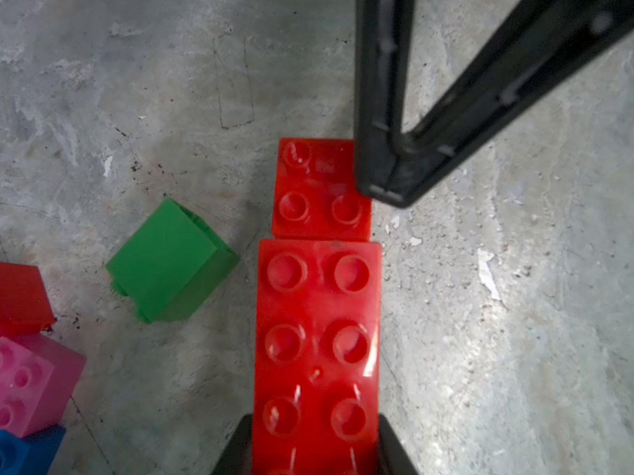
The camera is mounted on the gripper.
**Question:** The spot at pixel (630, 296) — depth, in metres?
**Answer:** About 0.143 m.

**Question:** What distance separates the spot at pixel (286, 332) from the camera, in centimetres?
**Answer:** 7.9 cm from the camera.

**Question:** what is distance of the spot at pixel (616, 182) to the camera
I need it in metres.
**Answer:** It's about 0.153 m away.

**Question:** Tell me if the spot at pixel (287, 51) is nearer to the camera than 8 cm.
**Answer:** no

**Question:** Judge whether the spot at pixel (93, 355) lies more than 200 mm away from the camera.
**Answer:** no

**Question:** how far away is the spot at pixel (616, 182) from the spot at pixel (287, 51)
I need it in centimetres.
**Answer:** It's about 17.6 cm.

